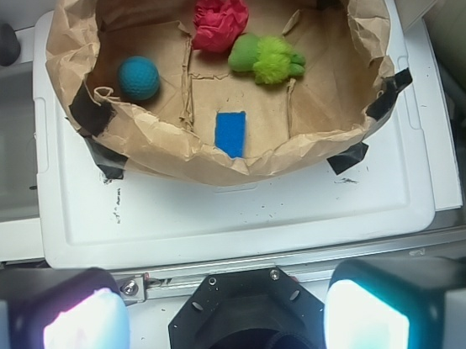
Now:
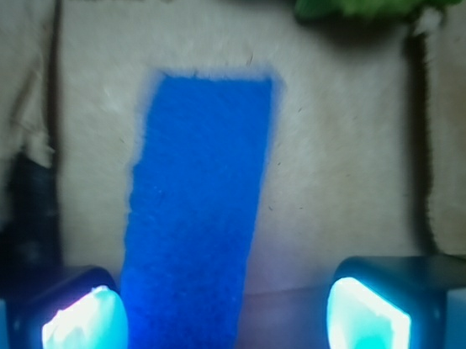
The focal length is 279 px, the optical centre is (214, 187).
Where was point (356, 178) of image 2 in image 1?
[273, 126]
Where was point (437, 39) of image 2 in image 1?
[298, 86]
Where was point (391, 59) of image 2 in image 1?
[284, 93]
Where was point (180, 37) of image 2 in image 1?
[224, 89]
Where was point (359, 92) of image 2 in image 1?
[274, 103]
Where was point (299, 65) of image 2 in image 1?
[256, 96]
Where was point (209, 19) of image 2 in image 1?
[231, 84]
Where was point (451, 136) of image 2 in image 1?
[299, 113]
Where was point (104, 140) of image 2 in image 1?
[204, 116]
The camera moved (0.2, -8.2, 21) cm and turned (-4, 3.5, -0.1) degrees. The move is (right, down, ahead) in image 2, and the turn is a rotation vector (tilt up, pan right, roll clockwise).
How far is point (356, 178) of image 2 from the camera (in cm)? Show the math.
In image 1: (273, 126)
Lens distortion: small
Corrected for the turn = (273, 126) rotated by (4, -3.5, 0.1) degrees = (256, 106)
Shift in x = 256 - 356 = -100 px
Pixels from centre = 256 - 214 = 42 px
Depth = (focal length * move right - pixels from centre * move ahead) / shift = (279 * 0.2 - 42 * 21) / (-100) = (55.8 - 882) / (-100) = -826.2 / (-100) = 8.3 cm
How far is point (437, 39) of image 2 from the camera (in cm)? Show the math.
In image 1: (298, 86)
Lens distortion: too large to triangulate
Depth ≈ 7.8 cm
